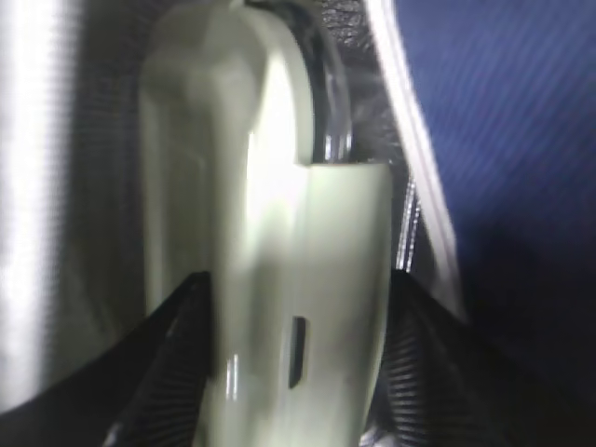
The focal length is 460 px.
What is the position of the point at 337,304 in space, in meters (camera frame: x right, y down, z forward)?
(0.008, 0.020, 0.095)

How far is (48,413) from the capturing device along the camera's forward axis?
0.063 meters

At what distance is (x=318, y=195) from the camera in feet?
0.288

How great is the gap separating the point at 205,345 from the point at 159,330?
2.3 centimetres

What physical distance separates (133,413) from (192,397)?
36mm

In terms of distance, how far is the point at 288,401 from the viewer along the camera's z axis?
101 millimetres

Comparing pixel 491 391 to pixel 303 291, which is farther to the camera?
pixel 303 291

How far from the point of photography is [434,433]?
0.267 feet

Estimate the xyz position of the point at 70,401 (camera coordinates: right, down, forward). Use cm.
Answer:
(-3.3, 2.8, 6.6)

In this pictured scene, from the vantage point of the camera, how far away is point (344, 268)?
0.093 m

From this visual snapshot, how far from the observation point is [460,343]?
83 millimetres

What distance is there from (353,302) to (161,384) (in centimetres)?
4.0

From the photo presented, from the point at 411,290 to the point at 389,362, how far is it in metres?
0.020

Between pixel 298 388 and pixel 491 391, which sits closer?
pixel 491 391

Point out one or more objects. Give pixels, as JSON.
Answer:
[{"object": "lunch box", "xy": [279, 278]}]

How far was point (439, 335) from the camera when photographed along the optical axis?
0.280ft

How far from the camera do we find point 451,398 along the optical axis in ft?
0.240
